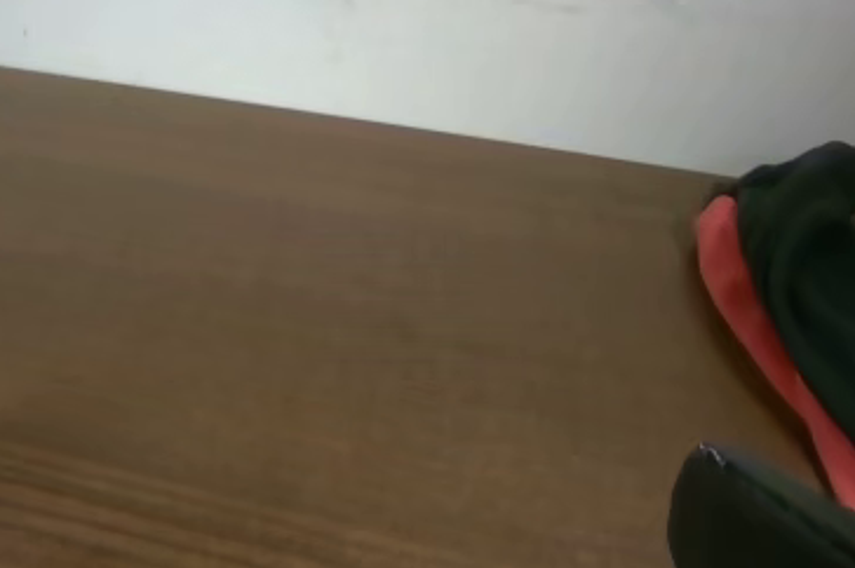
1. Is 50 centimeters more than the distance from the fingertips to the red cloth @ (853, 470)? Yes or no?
yes
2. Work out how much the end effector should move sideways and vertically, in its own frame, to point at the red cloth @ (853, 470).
right 23.0 centimeters and down 17.0 centimeters
